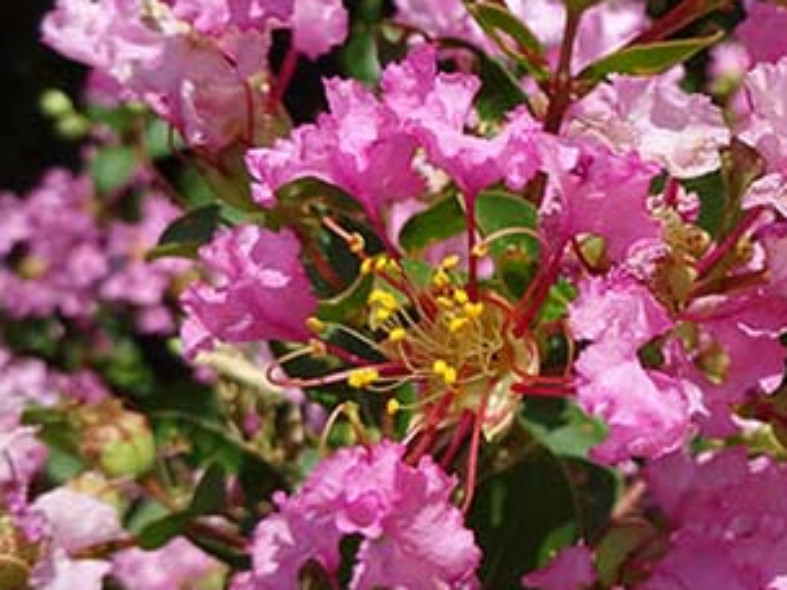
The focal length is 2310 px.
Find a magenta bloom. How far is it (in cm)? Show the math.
Pixel: (387, 529)
Edge pixels: (278, 511), (477, 557)
Apparent size = √((477 - 278)² + (557 - 511)²) = 204 px
Real size ≈ 2.1 cm
Distance from the camera = focal length × real size / apparent size = 2310 × 2.1 / 204 = 23.8 cm
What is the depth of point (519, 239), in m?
0.25
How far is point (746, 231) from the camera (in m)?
0.24
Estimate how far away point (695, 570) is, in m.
0.24
